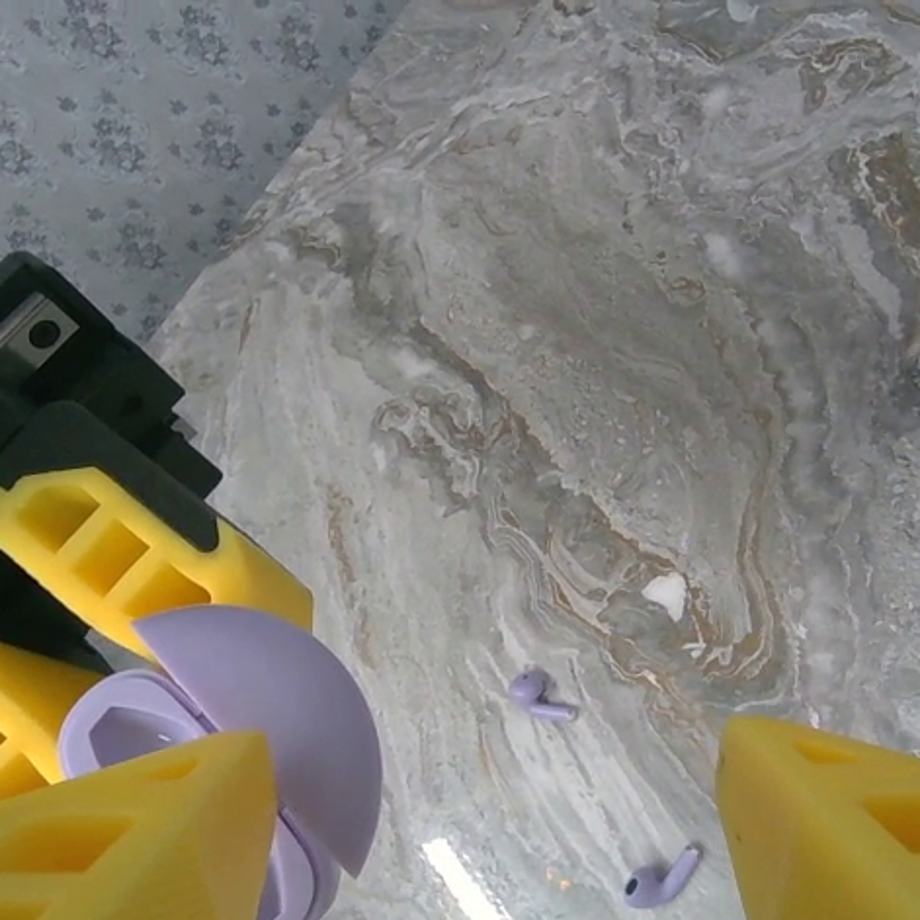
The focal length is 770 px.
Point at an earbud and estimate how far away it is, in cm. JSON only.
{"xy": [647, 889], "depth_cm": 28.5}
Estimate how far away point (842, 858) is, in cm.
6.3
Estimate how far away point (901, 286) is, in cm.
33.6
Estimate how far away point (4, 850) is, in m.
0.07
